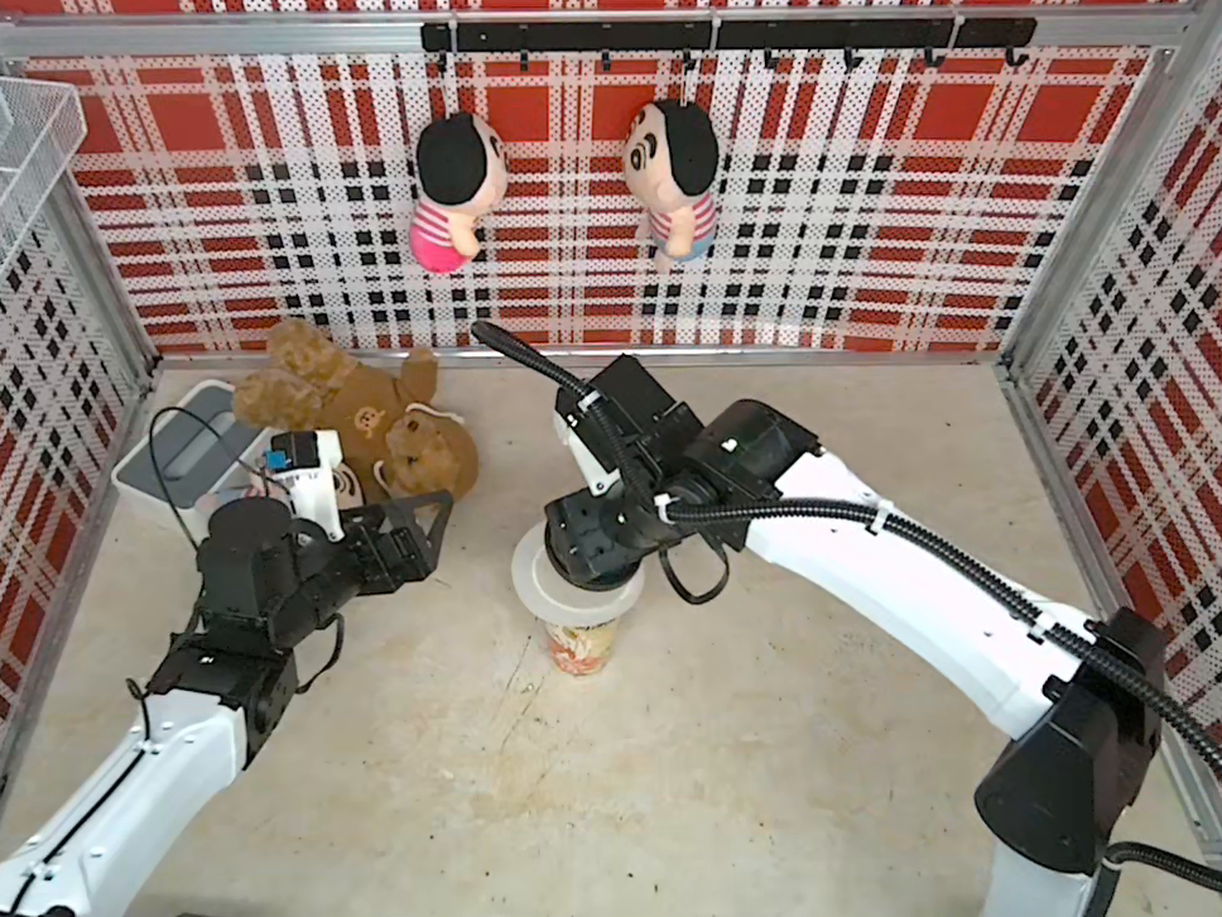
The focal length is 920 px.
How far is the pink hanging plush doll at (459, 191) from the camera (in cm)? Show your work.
True size ~ 16.7 cm
Opposite edges: (459, 110), (459, 272)
Size in the image = 272 - 110 = 162 px
Distance = focal length * true size / size in the image = 920 * 16.7 / 162 = 94.8 cm
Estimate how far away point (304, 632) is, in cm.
70.1
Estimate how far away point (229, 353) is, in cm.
129.1
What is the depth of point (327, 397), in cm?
110.3
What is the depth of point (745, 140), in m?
1.047
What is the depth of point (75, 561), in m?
1.101
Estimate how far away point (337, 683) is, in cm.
94.6
